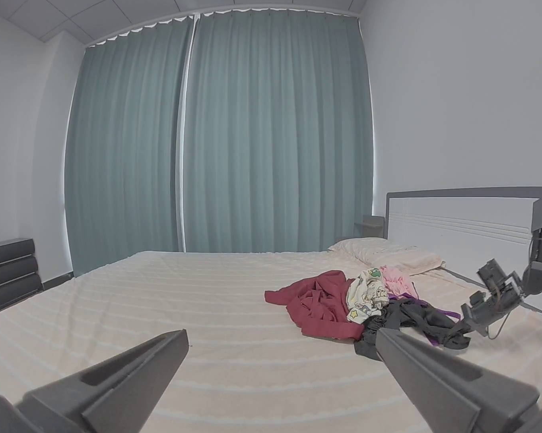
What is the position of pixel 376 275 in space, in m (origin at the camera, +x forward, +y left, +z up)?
(0.591, -0.335, -0.186)

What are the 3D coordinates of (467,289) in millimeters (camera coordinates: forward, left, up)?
(644, -865, -309)

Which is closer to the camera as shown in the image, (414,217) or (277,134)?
(414,217)

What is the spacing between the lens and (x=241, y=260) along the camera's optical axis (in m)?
1.314

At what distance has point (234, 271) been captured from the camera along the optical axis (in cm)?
107.6

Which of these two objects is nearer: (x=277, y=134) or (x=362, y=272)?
(x=362, y=272)

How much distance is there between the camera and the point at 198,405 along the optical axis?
0.908 ft

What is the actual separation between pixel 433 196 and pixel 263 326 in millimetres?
1147

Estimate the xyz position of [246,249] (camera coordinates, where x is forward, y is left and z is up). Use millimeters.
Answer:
(1859, 223, -296)

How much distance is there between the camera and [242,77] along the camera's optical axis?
176.3 centimetres

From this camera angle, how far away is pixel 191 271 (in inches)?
42.14

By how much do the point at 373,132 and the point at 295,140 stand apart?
766mm

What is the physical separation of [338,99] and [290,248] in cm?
149.5

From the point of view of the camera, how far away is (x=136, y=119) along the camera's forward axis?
5.837 ft

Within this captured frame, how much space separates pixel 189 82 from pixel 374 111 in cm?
178.7

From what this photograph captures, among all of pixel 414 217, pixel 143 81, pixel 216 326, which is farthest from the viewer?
pixel 143 81

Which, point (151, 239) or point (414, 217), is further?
point (151, 239)

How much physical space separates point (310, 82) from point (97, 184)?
2.392m

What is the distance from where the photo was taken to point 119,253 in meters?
1.865

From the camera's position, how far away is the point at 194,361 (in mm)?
399

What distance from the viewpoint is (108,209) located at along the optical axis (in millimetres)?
1837

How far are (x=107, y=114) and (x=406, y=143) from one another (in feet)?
9.272

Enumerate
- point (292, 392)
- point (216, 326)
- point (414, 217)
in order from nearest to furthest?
point (292, 392) → point (216, 326) → point (414, 217)
